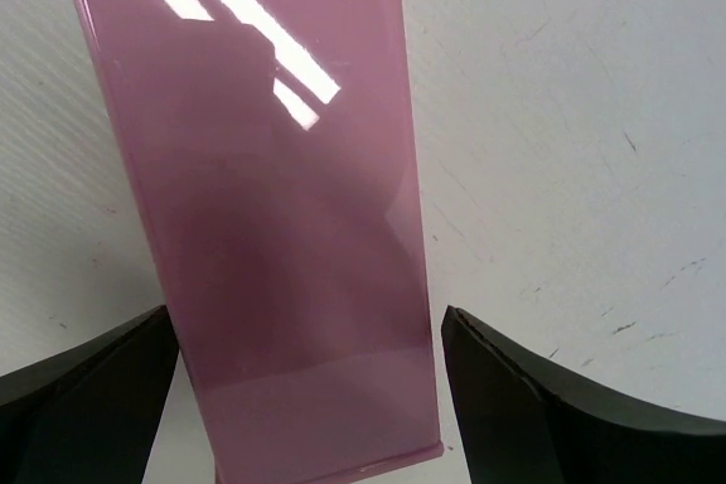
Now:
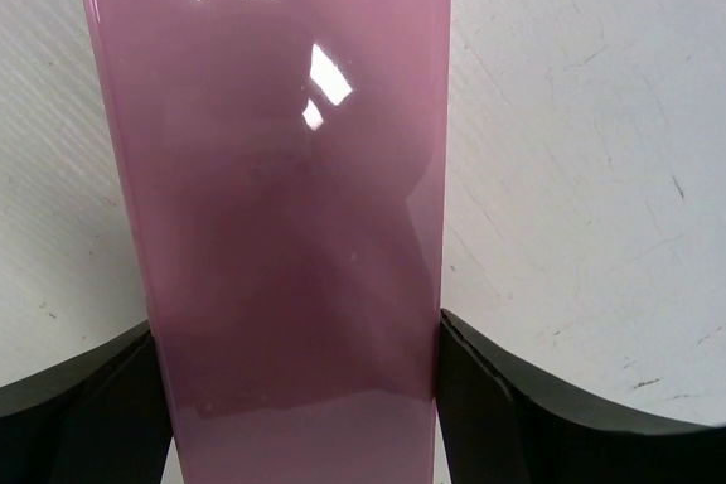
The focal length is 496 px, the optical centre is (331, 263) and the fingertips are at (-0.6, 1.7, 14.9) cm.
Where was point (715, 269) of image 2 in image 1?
[672, 214]
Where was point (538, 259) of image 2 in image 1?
[513, 221]
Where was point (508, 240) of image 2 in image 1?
[483, 207]
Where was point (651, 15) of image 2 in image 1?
out of view
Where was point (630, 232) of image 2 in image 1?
[593, 188]
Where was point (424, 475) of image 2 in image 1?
[431, 420]
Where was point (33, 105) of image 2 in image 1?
[27, 124]
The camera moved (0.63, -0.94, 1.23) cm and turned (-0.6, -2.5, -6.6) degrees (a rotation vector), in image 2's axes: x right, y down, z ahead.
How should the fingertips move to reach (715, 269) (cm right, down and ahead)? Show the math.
Match in image 1: (672, 214)
Lens distortion: small
With the camera's turn undone = (672, 214) rotated by (0.6, 2.5, 6.6) degrees = (709, 249)
Shift in y = 249 - 269 = -20 px
Pixels from centre = 249 - 263 = -14 px
Depth = (focal length · move down - pixels from centre · move ahead) / shift = (496 · (-0.94) - (-14) · 1.23) / (-20) = (-466.24 - (-17.22)) / (-20) = -449.02 / (-20) = 22.5 cm
Right of the camera ≈ 17.7 cm
Down from the camera ≈ 0.3 cm
Offset = (right, down, depth) - fingertips = (17.7, 0.3, 22.5) - (-0.6, 1.7, 14.9) = (18.3, -1.4, 7.6) cm
Between the fingers? no
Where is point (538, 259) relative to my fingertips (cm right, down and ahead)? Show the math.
Match in image 1: (513, 221)
Lens distortion: small
With the camera's turn undone = (513, 221) rotated by (0.6, 2.5, 6.6) degrees = (542, 238)
Shift in y = 238 - 259 = -21 px
Pixels from centre = 238 - 263 = -25 px
Depth = (focal length · move down - pixels from centre · move ahead) / shift = (496 · (-0.94) - (-25) · 1.23) / (-21) = (-466.24 - (-30.75)) / (-21) = -435.49 / (-21) = 20.7 cm
Right of the camera = (x - centre x) · depth / focal length = (538 - 331) · 20.7 / 496 = 8.6 cm
Down from the camera = (y - centre y) · depth / focal length = (259 - 263) · 20.7 / 496 = -0.2 cm
Offset = (right, down, depth) - fingertips = (8.6, -0.2, 20.7) - (-0.6, 1.7, 14.9) = (9.2, -1.9, 5.8) cm
Between the fingers? no
